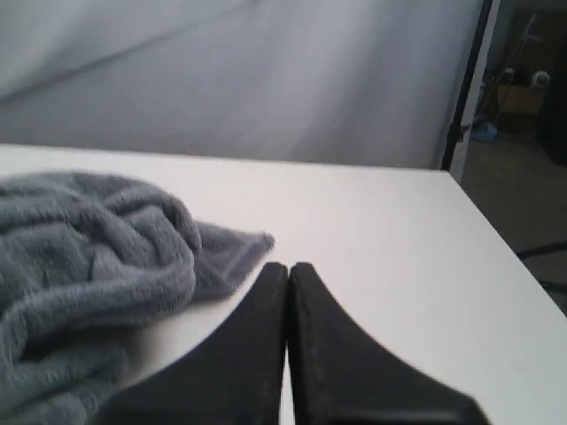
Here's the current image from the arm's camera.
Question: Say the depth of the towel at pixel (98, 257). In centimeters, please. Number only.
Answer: 33.3

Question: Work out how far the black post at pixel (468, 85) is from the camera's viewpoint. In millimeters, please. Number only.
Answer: 1049

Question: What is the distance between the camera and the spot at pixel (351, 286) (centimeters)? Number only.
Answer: 44.3

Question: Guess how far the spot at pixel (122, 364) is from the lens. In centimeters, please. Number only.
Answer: 30.3

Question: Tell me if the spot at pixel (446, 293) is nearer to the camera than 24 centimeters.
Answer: No

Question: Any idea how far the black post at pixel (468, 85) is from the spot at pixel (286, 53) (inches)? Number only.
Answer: 17.6

